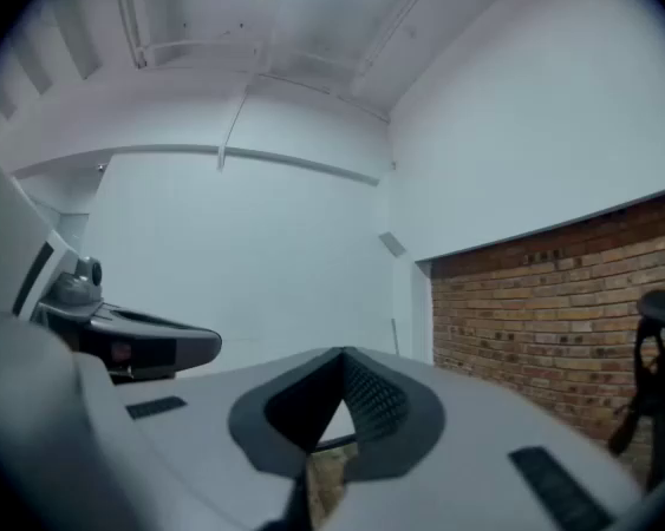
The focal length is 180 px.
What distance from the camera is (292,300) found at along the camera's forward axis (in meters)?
1.06

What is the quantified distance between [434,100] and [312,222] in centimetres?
140.2

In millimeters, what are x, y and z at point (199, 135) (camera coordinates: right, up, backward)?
(-946, 884, -905)

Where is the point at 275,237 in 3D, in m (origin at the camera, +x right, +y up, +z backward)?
(-0.355, 0.170, -1.082)

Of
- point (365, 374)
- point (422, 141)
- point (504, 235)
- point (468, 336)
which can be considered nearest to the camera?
point (365, 374)

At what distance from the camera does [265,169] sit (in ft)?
3.64

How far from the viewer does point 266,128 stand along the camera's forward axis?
3.524ft

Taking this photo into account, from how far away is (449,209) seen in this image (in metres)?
0.95

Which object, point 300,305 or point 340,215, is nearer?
point 300,305

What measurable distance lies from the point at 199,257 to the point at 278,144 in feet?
3.00

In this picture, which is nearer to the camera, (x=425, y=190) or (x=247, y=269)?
(x=247, y=269)

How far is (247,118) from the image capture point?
103.3cm

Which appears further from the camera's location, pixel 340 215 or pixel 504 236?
pixel 340 215

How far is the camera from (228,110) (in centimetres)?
98.9

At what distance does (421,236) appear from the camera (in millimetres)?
1177

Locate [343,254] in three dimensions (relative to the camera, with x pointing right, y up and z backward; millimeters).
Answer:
(73, 77, -1225)

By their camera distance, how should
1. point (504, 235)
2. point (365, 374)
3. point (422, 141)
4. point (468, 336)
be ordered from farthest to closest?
point (422, 141), point (468, 336), point (504, 235), point (365, 374)

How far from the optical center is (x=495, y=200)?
677mm

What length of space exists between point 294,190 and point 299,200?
79mm

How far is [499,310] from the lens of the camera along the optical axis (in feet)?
2.47

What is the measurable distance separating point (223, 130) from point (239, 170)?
1.153ft

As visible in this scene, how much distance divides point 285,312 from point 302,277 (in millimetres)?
233

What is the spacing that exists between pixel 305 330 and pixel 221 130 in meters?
1.49
